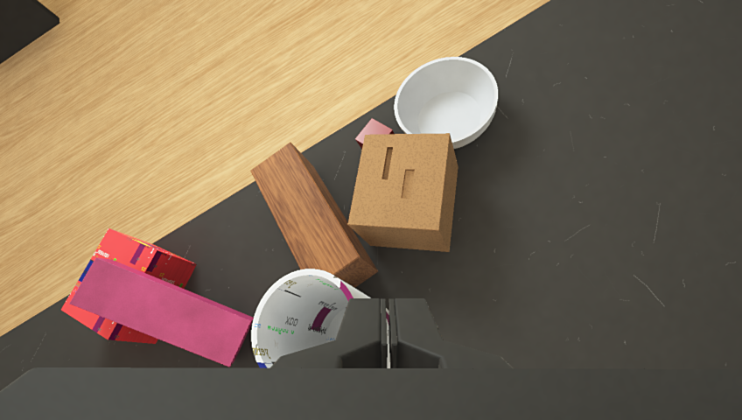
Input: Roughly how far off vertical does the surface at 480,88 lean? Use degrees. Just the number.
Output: 31
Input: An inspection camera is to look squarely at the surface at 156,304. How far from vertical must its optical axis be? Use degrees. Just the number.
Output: 30
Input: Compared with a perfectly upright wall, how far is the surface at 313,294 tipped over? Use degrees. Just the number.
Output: 1
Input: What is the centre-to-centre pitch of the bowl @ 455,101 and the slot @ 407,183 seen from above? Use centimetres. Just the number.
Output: 12.6
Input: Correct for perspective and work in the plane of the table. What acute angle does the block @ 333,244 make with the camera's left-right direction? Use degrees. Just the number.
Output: 59
